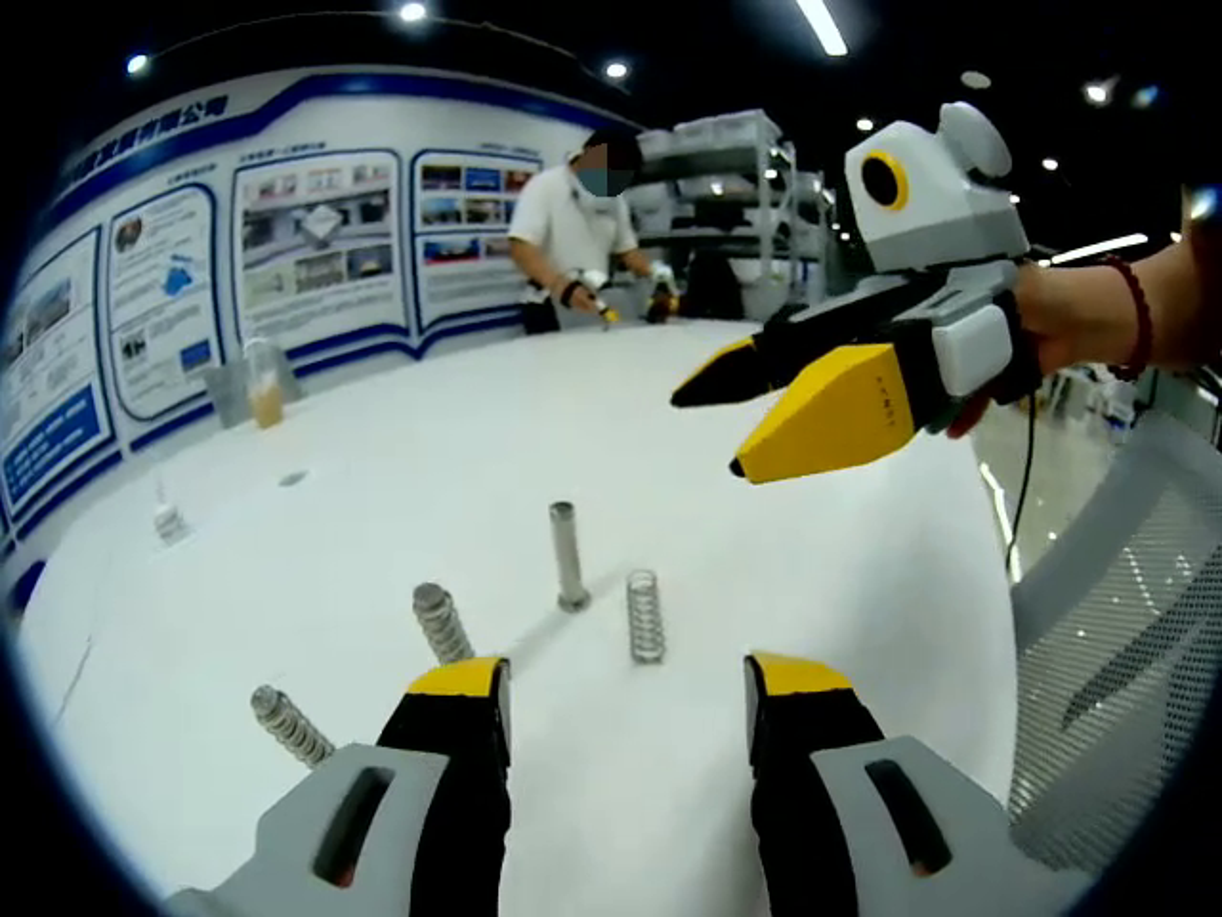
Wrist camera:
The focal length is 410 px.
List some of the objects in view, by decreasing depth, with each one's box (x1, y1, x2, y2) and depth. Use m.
metal spring: [626, 569, 666, 663]; 0.177 m
metal spring: [412, 583, 475, 665]; 0.127 m

